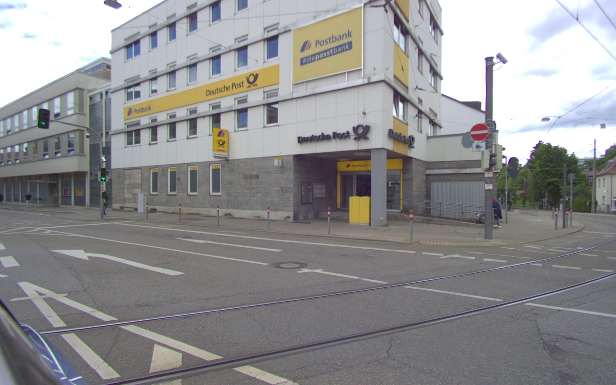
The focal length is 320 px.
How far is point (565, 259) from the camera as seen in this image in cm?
741

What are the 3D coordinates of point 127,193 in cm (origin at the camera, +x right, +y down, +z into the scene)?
(-1428, 14, 2605)

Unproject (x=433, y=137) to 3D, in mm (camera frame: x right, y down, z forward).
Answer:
(8355, -3358, 20444)

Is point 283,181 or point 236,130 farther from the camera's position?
point 236,130

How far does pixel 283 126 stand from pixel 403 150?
252 inches

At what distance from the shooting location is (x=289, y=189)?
16849mm

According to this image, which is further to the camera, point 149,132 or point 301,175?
point 149,132

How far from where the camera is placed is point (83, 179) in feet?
107

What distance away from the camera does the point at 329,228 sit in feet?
44.6

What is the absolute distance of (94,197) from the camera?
31.3 metres

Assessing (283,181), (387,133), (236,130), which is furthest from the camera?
(236,130)

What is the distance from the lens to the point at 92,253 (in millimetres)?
8047

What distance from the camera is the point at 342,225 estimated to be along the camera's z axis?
49.3 feet

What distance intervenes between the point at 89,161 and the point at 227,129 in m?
20.9

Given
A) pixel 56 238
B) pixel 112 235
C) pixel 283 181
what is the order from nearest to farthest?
pixel 56 238
pixel 112 235
pixel 283 181

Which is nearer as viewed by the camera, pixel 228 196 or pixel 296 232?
pixel 296 232

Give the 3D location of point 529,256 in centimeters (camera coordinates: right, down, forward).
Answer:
(547, 153, 775)

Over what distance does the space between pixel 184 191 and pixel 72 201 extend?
20616 millimetres

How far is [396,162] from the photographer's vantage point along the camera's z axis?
18.6m

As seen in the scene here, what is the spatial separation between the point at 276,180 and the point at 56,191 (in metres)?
33.5

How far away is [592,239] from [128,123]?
29415 mm

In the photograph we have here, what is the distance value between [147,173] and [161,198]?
260 centimetres

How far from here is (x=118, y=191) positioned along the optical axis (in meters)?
27.0
